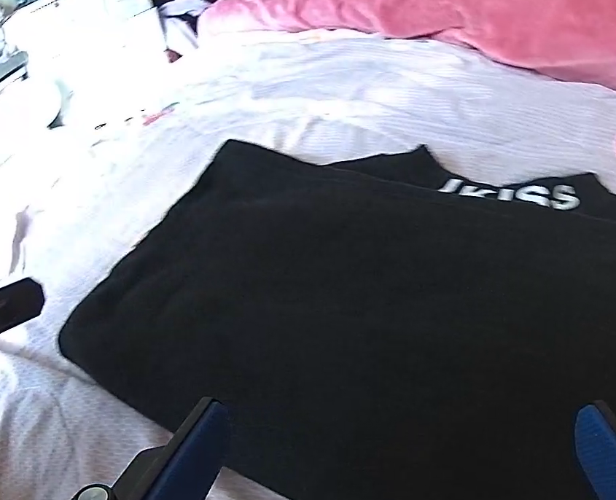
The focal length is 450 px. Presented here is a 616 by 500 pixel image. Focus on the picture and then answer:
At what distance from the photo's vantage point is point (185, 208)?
0.346 metres

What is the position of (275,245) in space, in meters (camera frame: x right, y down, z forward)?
(-0.021, -0.003, 0.279)

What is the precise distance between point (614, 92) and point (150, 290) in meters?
0.468

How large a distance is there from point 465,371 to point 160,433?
16.0 centimetres

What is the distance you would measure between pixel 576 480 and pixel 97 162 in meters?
0.598

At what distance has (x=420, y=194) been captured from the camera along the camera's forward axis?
0.305 m

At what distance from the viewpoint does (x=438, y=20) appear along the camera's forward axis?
1.906 feet

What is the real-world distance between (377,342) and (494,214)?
125 mm

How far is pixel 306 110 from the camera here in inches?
18.67

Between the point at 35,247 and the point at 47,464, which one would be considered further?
the point at 35,247

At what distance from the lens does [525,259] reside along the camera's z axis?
0.238 m

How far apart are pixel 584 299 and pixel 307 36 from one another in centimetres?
72.0

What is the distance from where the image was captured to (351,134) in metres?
0.413

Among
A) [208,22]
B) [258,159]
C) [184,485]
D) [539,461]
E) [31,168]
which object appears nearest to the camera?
[184,485]

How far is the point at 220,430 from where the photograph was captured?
0.344ft

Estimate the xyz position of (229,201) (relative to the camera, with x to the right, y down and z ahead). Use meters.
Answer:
(-0.060, -0.037, 0.336)

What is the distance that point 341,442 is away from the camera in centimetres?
18.4

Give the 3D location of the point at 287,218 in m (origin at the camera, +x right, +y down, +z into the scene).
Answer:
(-0.014, -0.021, 0.298)

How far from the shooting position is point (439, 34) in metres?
0.576

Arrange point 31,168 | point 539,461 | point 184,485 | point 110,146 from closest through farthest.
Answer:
point 184,485 < point 539,461 < point 110,146 < point 31,168

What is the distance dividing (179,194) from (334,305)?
237 millimetres

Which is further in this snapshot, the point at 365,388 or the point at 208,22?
the point at 208,22

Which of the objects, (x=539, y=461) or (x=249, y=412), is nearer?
(x=539, y=461)
